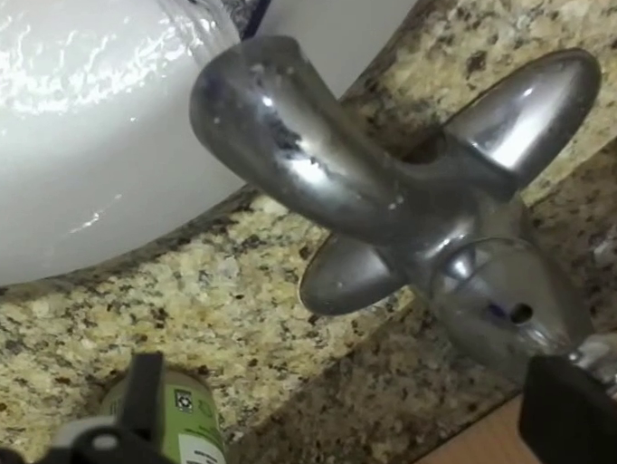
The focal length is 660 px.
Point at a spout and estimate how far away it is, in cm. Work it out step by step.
Position in the image: (275, 129)
Endpoints: (261, 189), (348, 116)
Span in pixels = √((348 − 261)² + (189 − 116)²) = 114 px
Physical span ≈ 3.3 cm
Distance from the camera = focal length × physical span ÷ span in pixels = 660 × 3.3 ÷ 114 = 19.1 cm
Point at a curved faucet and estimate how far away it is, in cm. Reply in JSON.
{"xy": [428, 222], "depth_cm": 23.0}
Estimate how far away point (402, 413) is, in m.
0.327
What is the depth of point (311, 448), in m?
0.367
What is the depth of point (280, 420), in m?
0.396
